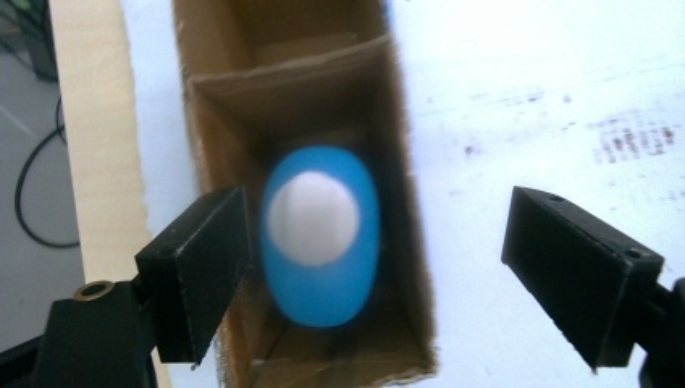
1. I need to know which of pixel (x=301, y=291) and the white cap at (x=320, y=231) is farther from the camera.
pixel (x=301, y=291)
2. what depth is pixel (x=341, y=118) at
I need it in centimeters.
around 27.3 centimeters
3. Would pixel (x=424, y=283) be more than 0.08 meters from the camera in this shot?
yep
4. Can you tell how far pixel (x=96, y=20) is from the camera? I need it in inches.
around 14.0 inches
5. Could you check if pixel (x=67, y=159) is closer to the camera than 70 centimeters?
nope
